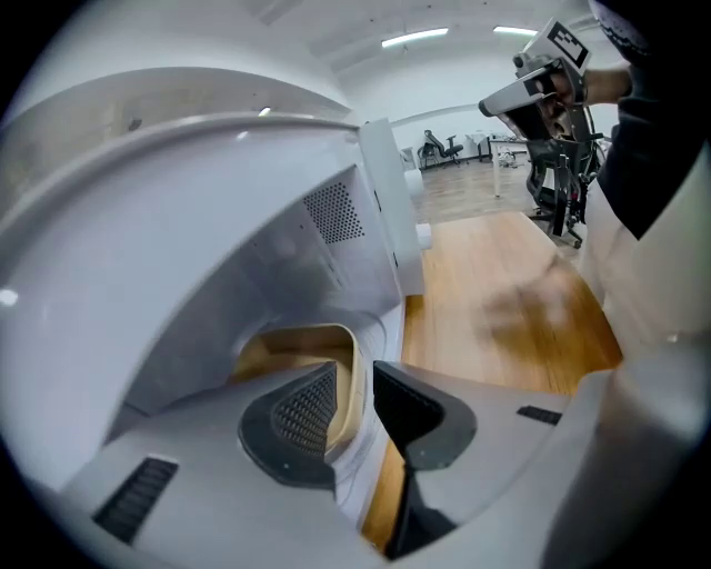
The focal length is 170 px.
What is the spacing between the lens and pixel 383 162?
0.483 feet

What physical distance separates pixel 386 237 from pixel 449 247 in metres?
0.24

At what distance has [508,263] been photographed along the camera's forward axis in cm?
24.1

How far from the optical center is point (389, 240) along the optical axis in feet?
0.63

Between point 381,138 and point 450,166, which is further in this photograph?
point 450,166

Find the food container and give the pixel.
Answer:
[294,347]

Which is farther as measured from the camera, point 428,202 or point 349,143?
point 428,202

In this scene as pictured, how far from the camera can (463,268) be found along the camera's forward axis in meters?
0.28

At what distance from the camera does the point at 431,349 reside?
0.679 feet

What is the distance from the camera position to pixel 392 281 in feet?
0.66

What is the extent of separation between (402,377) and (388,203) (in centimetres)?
16.9

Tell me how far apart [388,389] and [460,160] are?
201.98 inches

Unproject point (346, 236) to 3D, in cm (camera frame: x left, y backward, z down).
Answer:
(0.8, -17.5, -5.0)

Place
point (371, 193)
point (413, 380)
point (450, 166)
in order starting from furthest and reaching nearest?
point (450, 166) → point (371, 193) → point (413, 380)

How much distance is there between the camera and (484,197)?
1776 mm

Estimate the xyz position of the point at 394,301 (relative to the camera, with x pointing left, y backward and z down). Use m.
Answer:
(-0.055, -0.221, 0.025)

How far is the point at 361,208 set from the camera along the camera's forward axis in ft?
0.49

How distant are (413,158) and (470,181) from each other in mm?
1930
